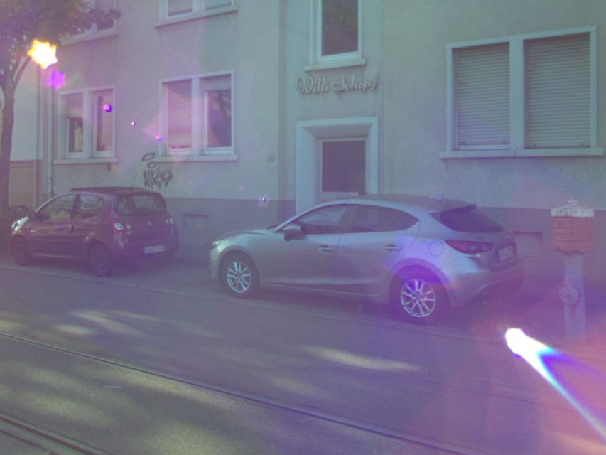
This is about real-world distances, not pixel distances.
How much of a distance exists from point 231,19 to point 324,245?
717 centimetres

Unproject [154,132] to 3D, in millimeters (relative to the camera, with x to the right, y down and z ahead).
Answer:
(-3437, -2112, 15987)

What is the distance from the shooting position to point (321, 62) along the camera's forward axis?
13.8 m

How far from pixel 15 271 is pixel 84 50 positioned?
22.7 ft

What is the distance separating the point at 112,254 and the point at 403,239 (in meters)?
5.14

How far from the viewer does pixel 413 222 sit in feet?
28.6

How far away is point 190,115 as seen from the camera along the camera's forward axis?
51.1ft

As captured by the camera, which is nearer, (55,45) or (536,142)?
(536,142)

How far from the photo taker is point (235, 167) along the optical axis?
48.2ft

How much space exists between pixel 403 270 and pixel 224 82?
768 centimetres

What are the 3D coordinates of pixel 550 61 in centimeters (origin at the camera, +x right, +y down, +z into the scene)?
(378, -250, 1135)

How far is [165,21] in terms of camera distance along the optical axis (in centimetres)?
1584

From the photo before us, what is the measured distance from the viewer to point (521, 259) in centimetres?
908

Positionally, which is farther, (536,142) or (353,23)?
(353,23)

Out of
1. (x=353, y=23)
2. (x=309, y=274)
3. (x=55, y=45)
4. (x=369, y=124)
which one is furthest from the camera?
(x=353, y=23)

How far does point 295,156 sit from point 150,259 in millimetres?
3762

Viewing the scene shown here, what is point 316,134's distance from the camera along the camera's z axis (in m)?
14.0

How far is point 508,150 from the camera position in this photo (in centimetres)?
1156

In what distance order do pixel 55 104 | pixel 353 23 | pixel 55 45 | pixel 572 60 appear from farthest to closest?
1. pixel 55 104
2. pixel 353 23
3. pixel 55 45
4. pixel 572 60

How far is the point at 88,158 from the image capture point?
57.0 ft

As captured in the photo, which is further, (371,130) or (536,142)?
(371,130)

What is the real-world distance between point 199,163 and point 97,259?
4073 millimetres

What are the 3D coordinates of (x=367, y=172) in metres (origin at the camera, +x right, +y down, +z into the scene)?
(1.19, -1.02, 13.62)
